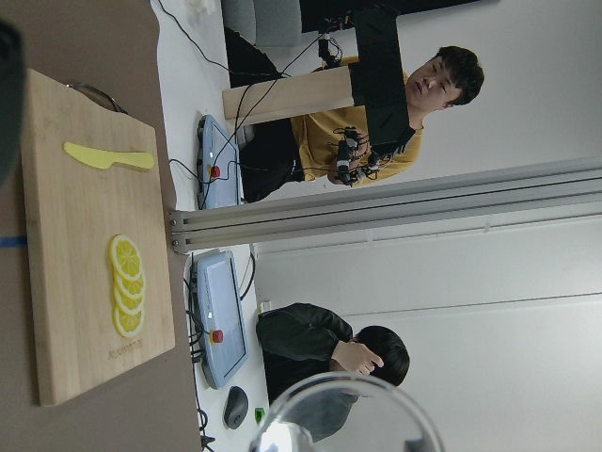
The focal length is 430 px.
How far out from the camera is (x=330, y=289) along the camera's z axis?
8.511 ft

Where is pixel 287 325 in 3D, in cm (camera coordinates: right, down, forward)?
(-4.6, 31.1, 134.0)

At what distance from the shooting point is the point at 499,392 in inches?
96.20

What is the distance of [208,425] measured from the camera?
0.96 m

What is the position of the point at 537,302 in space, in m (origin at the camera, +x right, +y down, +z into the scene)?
(1.293, 0.430, 2.387)

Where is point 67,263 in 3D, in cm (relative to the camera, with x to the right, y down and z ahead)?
(-24.0, 4.0, 44.4)

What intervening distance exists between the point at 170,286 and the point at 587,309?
8.051 ft

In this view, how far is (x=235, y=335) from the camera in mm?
1111

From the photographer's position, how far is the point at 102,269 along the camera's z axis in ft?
1.63

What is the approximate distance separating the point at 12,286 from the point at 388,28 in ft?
3.83

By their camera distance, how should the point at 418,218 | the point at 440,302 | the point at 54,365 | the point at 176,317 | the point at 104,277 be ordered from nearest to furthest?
the point at 54,365 < the point at 104,277 < the point at 418,218 < the point at 176,317 < the point at 440,302

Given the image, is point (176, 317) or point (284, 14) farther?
point (284, 14)

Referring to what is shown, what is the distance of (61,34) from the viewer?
0.51 metres

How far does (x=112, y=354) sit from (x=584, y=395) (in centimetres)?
268.8

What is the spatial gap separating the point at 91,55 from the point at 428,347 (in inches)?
93.36

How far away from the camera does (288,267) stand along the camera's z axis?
8.645ft

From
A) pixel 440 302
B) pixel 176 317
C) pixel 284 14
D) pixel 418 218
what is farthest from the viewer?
pixel 440 302

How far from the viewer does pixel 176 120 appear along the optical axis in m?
1.00

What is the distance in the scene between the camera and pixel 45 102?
44.2 cm

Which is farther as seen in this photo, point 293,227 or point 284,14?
point 284,14

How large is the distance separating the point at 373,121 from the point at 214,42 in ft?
1.78

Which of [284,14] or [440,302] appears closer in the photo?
[284,14]

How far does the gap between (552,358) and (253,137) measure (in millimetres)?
2028
